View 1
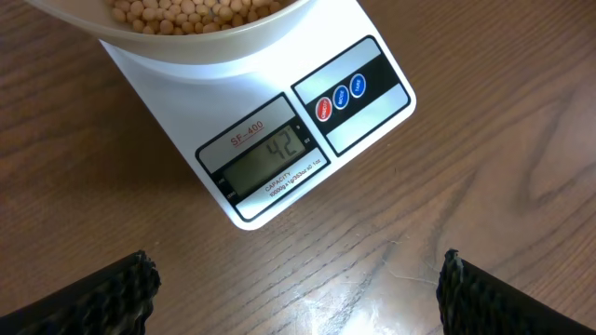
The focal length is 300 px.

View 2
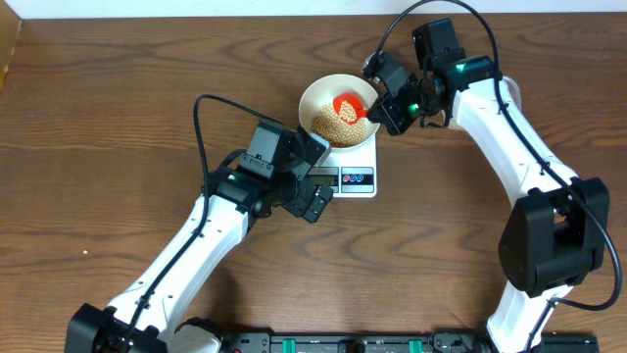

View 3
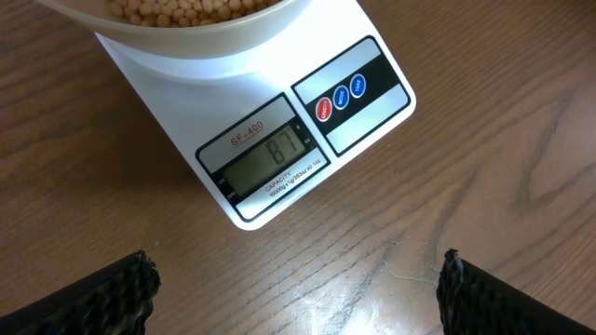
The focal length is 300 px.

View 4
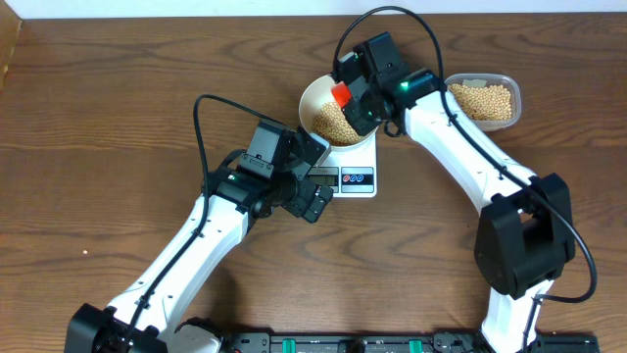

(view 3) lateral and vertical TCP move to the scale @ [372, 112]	Right 5 cm, then up 1 cm
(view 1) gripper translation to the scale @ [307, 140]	Right 1 cm, then up 0 cm, then forward 12 cm
